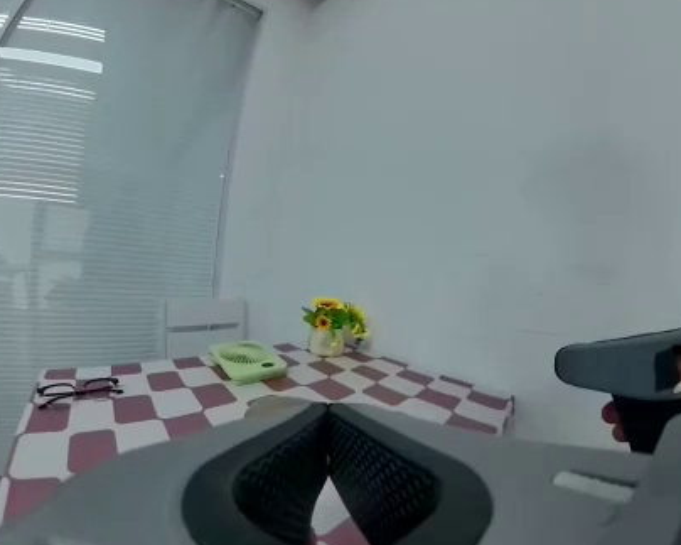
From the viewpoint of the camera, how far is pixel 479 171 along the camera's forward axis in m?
0.572

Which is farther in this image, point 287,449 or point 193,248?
point 193,248

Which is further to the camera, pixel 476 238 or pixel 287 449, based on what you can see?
pixel 476 238

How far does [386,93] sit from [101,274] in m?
1.154

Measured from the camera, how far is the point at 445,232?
24.51 inches

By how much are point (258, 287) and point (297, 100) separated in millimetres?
896

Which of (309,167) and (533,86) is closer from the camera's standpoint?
(533,86)

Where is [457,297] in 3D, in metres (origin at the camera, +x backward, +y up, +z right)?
(-0.592, -0.060, 0.286)

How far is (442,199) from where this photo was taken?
2.077 feet

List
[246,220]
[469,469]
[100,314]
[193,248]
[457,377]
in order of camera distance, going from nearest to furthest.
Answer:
[469,469] < [457,377] < [100,314] < [193,248] < [246,220]

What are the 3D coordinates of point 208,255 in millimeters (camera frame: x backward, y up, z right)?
(-968, 73, -542)

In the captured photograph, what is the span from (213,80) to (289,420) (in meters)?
1.333

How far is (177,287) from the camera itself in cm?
88.0

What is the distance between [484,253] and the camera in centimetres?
55.6

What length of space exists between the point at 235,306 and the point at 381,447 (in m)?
1.060

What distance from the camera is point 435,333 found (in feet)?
2.036

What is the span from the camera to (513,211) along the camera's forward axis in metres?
0.517

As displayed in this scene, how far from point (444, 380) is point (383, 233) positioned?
43.3 cm

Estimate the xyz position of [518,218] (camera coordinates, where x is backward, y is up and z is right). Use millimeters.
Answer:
(-510, 124, 401)

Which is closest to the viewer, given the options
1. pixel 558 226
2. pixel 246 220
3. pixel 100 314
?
pixel 558 226

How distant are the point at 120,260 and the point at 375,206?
35.15 inches

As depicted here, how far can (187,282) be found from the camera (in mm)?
908

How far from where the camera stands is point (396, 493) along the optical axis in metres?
0.059
